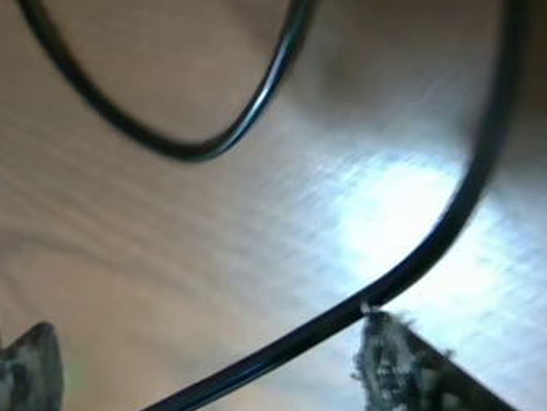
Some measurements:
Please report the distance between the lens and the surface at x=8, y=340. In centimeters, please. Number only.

27.1

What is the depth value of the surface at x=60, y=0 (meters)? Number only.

0.155

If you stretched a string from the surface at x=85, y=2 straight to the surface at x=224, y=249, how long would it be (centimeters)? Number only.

8.7

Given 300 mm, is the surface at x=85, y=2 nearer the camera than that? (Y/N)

Y.

